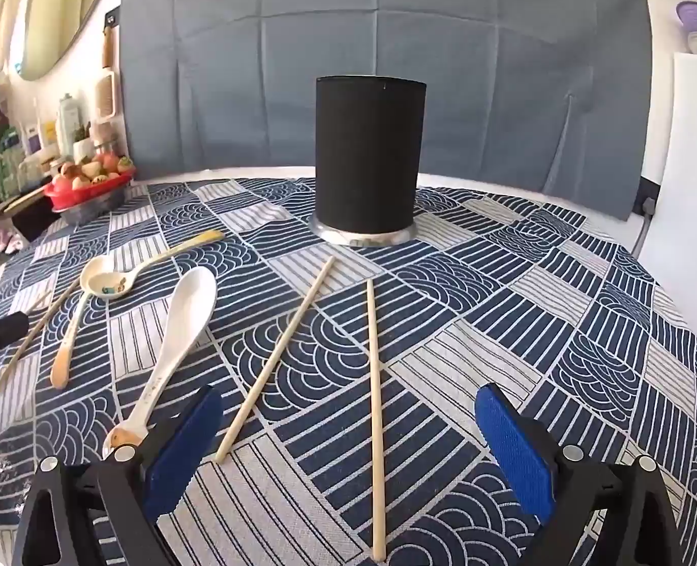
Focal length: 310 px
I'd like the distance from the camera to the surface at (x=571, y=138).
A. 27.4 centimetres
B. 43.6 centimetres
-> B
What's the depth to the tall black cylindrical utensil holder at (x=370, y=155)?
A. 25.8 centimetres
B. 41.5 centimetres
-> A
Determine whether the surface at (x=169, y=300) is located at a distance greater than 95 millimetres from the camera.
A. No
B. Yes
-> B
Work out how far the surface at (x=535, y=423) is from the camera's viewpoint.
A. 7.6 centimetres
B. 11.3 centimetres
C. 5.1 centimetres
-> A
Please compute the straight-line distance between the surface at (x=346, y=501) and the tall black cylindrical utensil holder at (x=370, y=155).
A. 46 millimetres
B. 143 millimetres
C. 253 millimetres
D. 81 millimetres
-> C
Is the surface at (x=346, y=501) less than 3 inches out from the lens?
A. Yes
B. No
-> B
